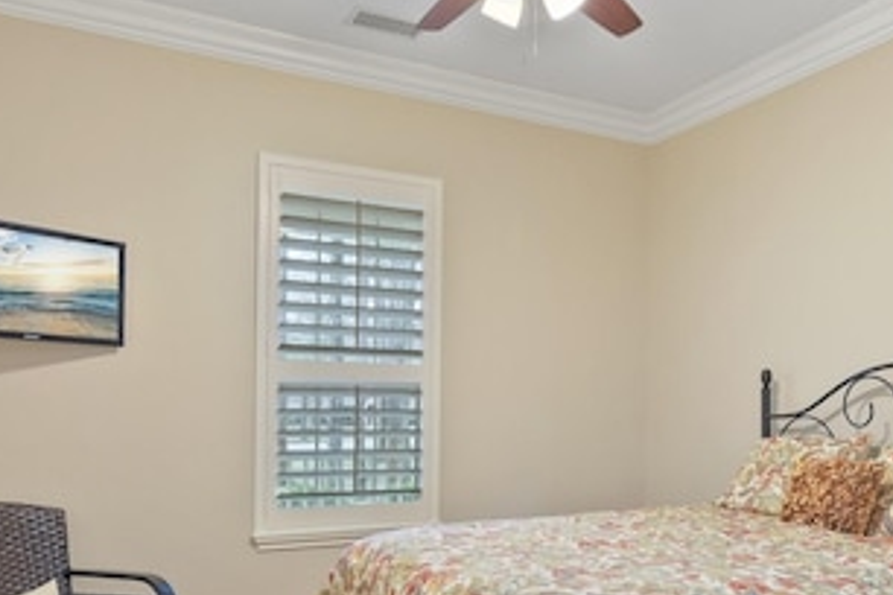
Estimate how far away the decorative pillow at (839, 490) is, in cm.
308.6
